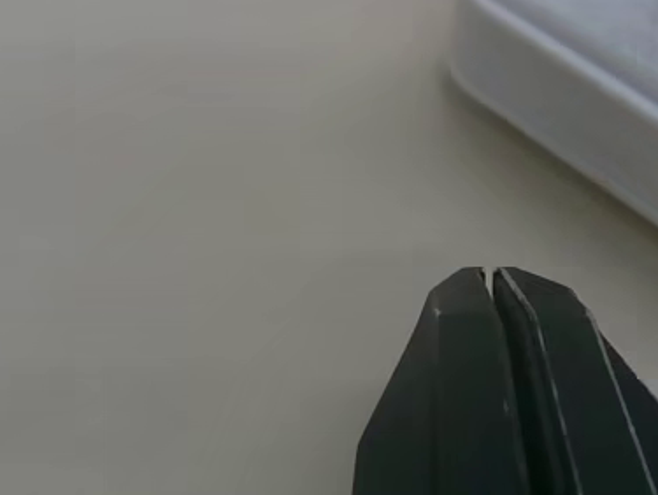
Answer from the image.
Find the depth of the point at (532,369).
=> Roughly 6.5 cm.
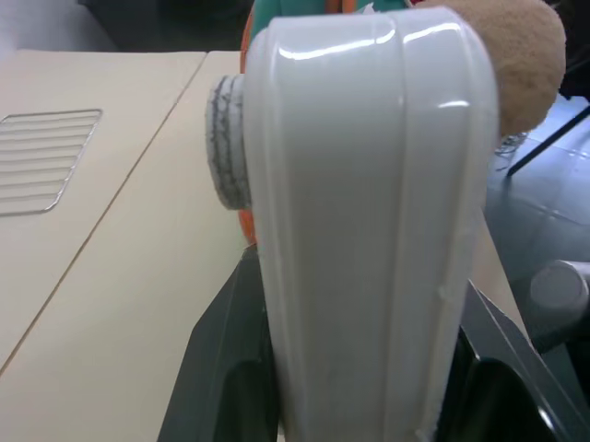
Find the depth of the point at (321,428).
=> Roughly 6.3 cm.
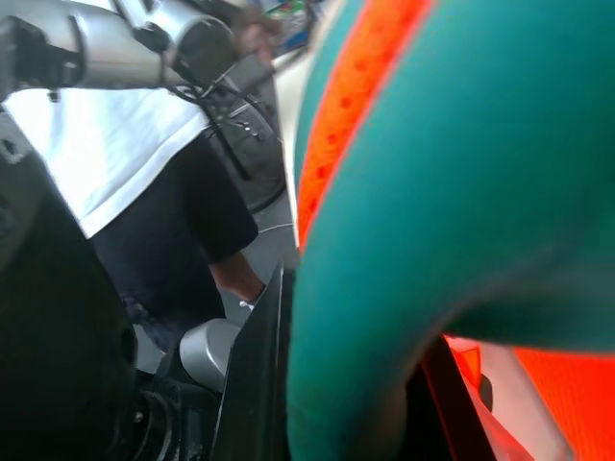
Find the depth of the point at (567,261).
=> Roughly 5.8 cm.
